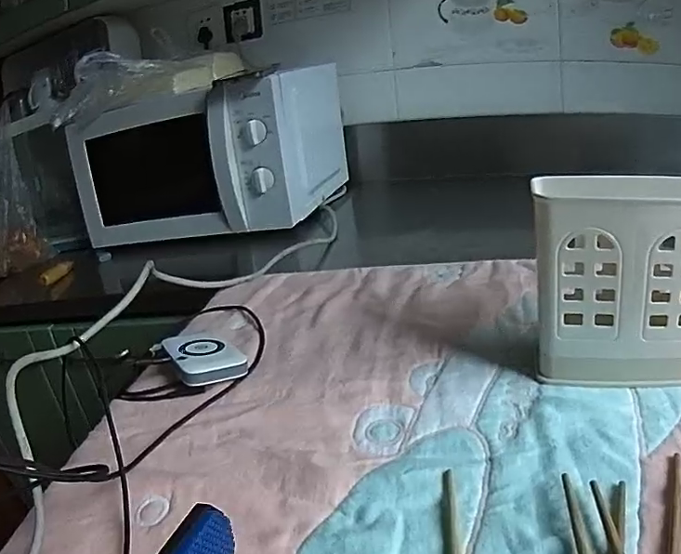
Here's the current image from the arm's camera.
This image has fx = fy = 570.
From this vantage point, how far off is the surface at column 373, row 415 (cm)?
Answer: approx. 40.7 cm
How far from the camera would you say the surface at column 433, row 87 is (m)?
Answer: approx. 1.110 m
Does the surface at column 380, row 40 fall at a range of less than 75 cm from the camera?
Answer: no
